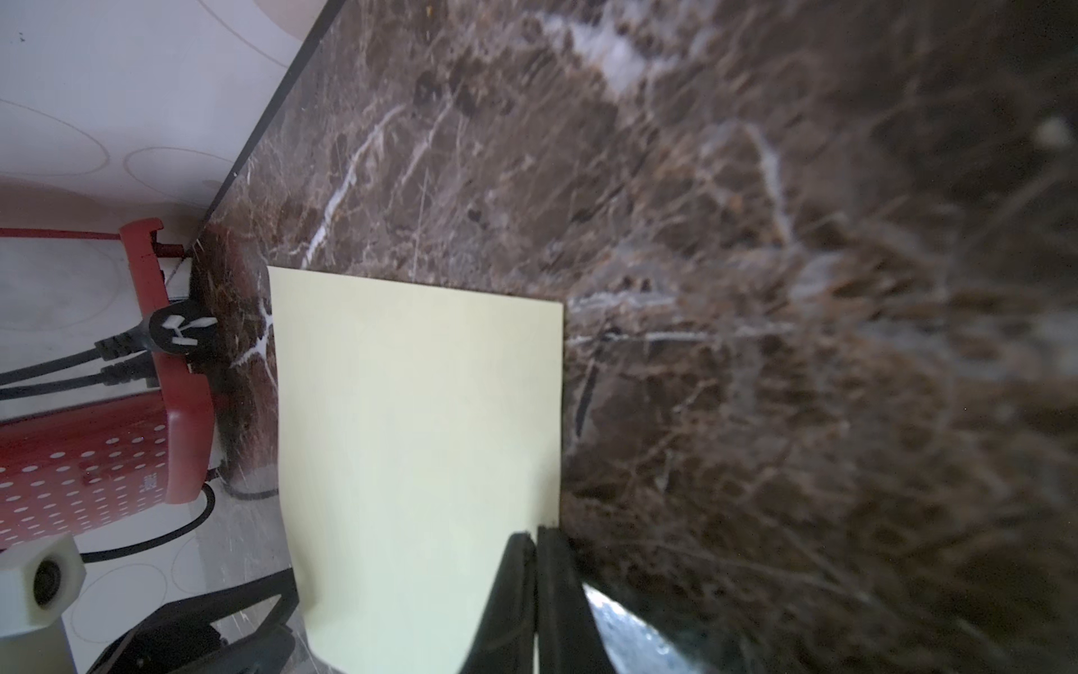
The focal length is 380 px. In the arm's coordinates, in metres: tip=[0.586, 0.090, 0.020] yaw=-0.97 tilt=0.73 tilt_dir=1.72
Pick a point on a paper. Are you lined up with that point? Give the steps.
Paper: at (421, 375)
Going straight down, the gripper lands at: (547, 542)
Error right in the picture ~ -0.051 m
Error up in the picture ~ 0.033 m
Picture right, in the arm's axes = (cos(yaw), sin(yaw)) = (cos(-0.97), sin(-0.97)) = (0.565, -0.825)
Picture up, in the arm's axes = (-sin(yaw), cos(yaw)) = (0.825, 0.565)
Move = error right * picture right + error up * picture up = -0.051 * (0.565, -0.825) + 0.033 * (0.825, 0.565) = (-0.002, 0.061) m
Target = tip + move = (0.586, 0.090) + (-0.002, 0.061) = (0.584, 0.151) m
Length of the move = sqrt((-0.002)**2 + 0.061**2) = 0.061 m
Lined up (within 0.02 m)? 0.061 >= 0.02, so no
